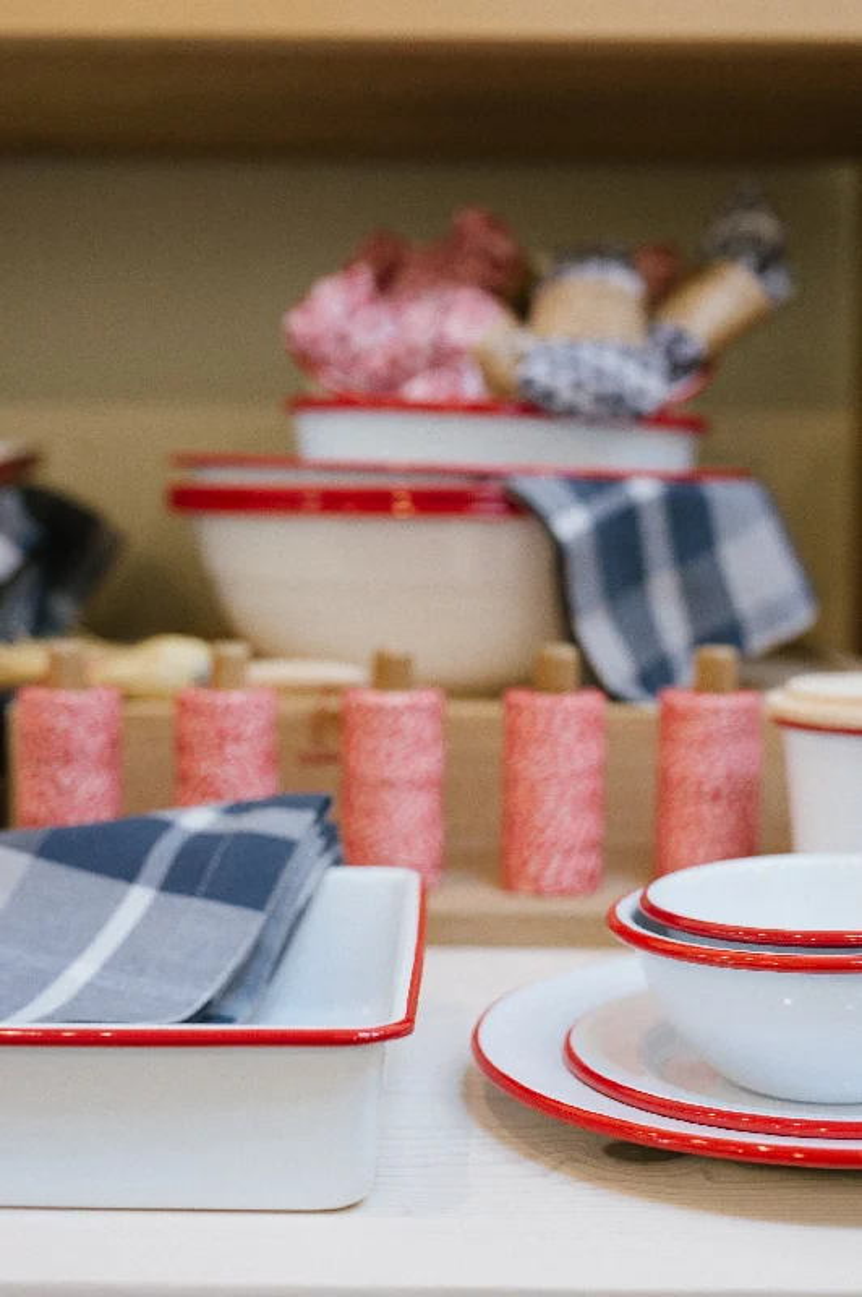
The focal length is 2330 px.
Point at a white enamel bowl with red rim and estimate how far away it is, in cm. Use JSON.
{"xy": [379, 563], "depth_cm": 135.3}
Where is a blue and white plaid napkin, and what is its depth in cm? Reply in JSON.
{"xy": [669, 571], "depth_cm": 138.8}
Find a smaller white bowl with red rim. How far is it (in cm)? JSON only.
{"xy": [490, 435], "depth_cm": 137.8}
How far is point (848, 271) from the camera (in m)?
1.652
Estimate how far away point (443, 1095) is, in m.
1.000
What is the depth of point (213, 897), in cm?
105.8
